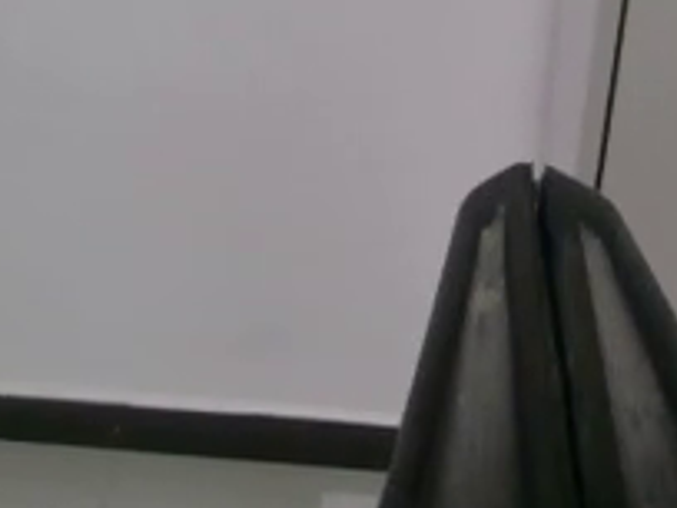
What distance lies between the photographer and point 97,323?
0.865 m

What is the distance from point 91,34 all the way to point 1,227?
19.4cm

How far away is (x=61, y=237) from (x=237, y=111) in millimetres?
186

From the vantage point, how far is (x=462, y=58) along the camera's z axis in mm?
644

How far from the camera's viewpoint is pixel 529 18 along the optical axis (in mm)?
618

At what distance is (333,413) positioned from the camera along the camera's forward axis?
904 millimetres

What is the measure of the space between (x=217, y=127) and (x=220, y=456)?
348 mm

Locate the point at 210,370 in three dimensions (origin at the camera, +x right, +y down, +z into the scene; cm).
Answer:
(-10.2, 9.3, 88.7)

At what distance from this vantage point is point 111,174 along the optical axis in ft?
2.473

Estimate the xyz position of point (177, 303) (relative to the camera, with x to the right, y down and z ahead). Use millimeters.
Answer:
(-121, 37, 838)

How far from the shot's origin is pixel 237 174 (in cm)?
73.8

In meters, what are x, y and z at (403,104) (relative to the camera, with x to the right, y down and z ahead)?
(0.041, -0.094, 0.675)

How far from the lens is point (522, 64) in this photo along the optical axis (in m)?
0.640

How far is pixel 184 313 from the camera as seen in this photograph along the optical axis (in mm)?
843

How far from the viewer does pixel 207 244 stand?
0.788m
